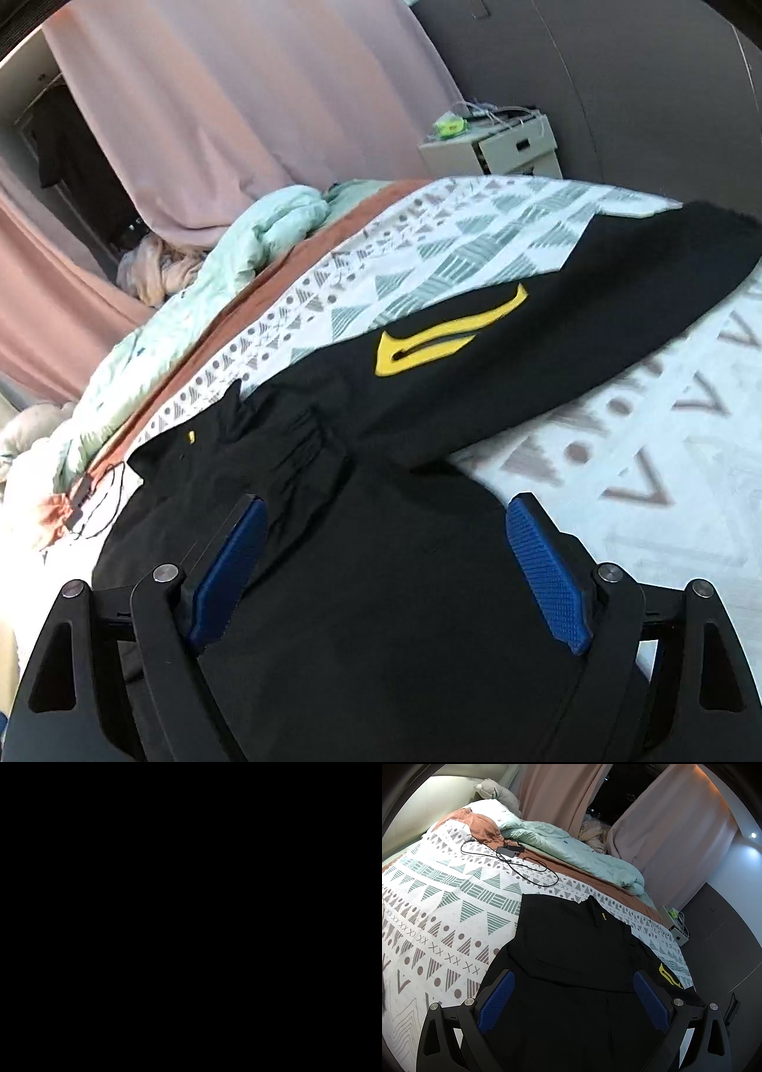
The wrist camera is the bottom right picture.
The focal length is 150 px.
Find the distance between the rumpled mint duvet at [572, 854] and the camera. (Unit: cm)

85.5 cm

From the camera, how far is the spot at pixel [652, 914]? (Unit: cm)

96.7 cm

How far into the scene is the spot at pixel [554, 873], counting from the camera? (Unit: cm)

62.6 cm

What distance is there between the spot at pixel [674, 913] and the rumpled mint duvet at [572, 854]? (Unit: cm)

133.9 cm

